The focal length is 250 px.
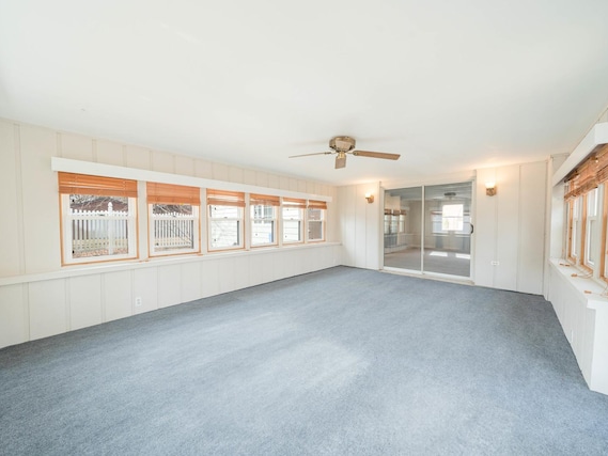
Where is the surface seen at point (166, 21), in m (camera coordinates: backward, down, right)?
(-1.35, -1.17, -0.79)

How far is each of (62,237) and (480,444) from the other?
14.7ft

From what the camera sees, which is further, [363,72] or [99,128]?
[99,128]

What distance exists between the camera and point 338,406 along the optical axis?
185cm

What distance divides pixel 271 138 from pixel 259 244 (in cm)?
275

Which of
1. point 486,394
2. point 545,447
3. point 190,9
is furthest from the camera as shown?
point 486,394

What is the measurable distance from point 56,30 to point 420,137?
3.60 meters

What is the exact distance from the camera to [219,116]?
260 centimetres

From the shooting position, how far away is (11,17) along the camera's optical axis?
4.10 ft

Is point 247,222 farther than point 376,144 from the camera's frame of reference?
Yes

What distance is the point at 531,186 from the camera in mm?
4871

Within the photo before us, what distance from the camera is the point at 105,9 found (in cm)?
124

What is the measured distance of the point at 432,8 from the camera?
4.43 feet

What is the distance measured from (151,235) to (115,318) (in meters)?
1.24

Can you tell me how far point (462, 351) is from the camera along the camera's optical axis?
270 centimetres

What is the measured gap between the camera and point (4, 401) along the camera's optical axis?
5.69ft

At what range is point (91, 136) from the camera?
3.03m

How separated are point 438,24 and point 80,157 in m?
3.95

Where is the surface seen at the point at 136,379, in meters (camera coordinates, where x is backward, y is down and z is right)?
(-2.04, 1.32, -1.47)

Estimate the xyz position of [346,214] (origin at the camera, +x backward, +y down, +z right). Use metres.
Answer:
(-7.51, -0.42, 1.23)

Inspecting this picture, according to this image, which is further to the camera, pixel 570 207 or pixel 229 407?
pixel 570 207

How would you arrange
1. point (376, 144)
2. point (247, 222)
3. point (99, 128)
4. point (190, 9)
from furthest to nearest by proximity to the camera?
1. point (247, 222)
2. point (376, 144)
3. point (99, 128)
4. point (190, 9)

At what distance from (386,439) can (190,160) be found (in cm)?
433
